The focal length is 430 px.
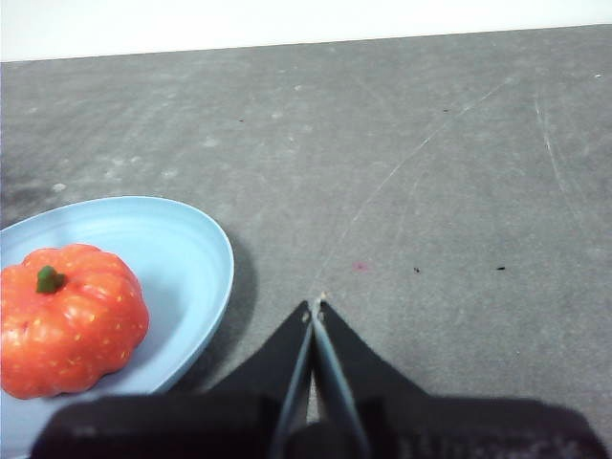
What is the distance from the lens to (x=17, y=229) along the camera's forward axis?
310mm

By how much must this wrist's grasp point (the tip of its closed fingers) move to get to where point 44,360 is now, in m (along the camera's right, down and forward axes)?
(-0.121, 0.034, 0.061)

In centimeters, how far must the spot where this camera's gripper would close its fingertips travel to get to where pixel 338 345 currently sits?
3.7

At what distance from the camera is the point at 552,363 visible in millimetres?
222

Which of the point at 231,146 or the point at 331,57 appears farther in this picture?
the point at 331,57

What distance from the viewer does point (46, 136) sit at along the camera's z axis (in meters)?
0.491

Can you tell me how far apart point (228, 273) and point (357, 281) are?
3.23 inches

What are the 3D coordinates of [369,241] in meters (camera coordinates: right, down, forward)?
(0.040, 0.009, 0.308)

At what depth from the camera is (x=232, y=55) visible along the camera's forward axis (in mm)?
680

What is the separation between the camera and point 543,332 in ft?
0.779

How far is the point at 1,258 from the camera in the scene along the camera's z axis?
30.1 cm

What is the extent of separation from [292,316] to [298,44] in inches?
26.29

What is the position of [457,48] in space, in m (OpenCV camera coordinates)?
(0.205, -0.257, 0.619)

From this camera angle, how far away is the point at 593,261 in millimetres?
275

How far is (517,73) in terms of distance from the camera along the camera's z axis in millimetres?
527

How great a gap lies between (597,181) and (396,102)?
0.733ft

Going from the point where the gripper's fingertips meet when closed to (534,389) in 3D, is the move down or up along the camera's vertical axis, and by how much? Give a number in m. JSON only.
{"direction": "down", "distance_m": 0.053}

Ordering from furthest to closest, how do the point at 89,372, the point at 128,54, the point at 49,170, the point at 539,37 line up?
the point at 128,54 > the point at 539,37 > the point at 49,170 > the point at 89,372

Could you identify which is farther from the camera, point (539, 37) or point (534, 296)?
point (539, 37)

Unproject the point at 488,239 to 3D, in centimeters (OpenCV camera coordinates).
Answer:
(12.0, 0.8, 29.8)

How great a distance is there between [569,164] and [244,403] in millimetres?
385

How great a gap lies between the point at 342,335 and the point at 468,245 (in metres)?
0.217

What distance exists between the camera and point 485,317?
0.248 m

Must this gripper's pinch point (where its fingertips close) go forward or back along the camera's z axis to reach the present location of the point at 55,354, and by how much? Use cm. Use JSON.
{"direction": "forward", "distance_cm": 6.2}

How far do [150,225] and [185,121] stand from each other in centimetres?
21.0

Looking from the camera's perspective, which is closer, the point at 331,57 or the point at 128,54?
the point at 331,57

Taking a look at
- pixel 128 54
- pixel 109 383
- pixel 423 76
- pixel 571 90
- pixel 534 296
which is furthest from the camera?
pixel 128 54
